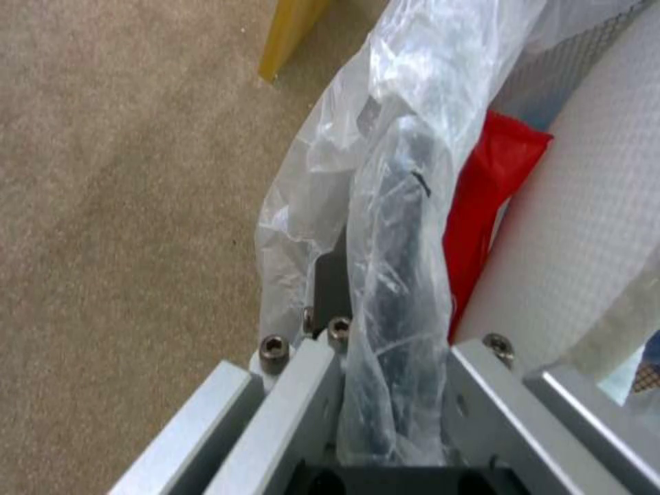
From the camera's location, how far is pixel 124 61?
0.467 meters

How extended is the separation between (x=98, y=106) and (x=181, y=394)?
0.974 ft

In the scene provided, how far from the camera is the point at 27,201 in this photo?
35.8 cm

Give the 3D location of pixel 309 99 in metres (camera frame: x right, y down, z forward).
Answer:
(-0.037, -0.201, 0.599)

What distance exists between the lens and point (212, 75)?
0.525m

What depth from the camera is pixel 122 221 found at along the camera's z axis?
1.290 feet

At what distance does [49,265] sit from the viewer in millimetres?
348

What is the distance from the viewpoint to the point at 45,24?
0.436 m

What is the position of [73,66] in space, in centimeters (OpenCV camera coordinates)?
(-33.3, -17.8, 43.2)

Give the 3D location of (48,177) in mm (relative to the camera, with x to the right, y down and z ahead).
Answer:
(-317, -61, 375)

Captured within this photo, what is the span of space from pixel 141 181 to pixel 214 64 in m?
0.202

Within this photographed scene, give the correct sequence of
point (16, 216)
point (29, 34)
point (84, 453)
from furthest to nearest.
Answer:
point (29, 34) > point (16, 216) > point (84, 453)

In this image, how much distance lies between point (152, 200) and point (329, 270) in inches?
14.54

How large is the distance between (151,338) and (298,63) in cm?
44.1

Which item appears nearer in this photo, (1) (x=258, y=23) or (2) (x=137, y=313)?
(2) (x=137, y=313)

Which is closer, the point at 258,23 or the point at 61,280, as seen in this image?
the point at 61,280

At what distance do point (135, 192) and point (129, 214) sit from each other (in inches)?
0.91

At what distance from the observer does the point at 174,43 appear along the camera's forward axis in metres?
0.515

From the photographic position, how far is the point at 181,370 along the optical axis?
1.206 feet

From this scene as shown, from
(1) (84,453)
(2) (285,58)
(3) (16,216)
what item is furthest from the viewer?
(2) (285,58)

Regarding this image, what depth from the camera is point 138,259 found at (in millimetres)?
387

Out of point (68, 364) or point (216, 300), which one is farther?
point (216, 300)

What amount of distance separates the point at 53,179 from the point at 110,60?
0.522 feet
